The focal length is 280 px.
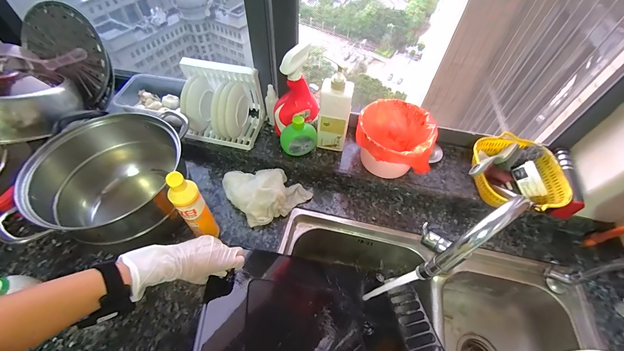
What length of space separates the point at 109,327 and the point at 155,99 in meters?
0.614

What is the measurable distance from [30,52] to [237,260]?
34.23 inches

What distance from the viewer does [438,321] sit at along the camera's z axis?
603 millimetres

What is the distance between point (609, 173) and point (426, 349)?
0.545 meters

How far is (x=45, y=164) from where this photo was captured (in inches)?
23.56

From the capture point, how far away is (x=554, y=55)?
2.965 feet

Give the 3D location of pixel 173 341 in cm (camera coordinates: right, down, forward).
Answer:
(-27.3, 32.8, 54.2)

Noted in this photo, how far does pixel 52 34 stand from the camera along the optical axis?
0.797 meters

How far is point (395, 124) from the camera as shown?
74.7 centimetres

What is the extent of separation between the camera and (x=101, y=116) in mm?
649

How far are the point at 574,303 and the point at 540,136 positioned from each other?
479mm

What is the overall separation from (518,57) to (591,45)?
0.303 m

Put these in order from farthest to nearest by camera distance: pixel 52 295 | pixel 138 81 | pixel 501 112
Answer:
pixel 501 112
pixel 138 81
pixel 52 295

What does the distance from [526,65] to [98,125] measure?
1.380 metres

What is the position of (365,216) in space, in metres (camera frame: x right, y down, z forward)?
(0.139, 0.107, 0.718)

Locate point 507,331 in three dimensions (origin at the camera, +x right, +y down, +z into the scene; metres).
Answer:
(0.503, 0.400, 0.707)

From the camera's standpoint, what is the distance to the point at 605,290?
615 mm

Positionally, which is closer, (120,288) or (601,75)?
(120,288)

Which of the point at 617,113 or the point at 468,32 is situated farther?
the point at 468,32

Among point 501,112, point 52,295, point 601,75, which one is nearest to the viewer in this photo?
point 52,295

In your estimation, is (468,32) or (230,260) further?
(468,32)

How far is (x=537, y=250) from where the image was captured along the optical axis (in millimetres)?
663

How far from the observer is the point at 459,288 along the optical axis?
728 mm
